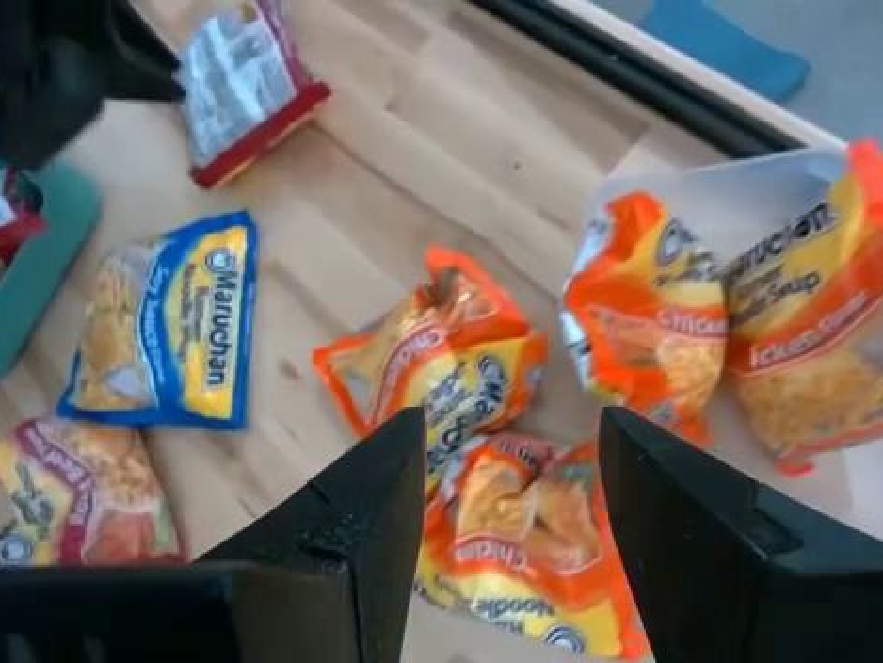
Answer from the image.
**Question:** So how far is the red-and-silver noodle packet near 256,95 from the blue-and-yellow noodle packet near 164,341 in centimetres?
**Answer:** 18

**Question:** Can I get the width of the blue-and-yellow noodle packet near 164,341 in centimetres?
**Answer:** 11

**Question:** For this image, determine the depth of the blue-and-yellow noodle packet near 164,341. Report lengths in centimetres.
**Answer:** 40

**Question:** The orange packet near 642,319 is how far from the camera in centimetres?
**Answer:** 28

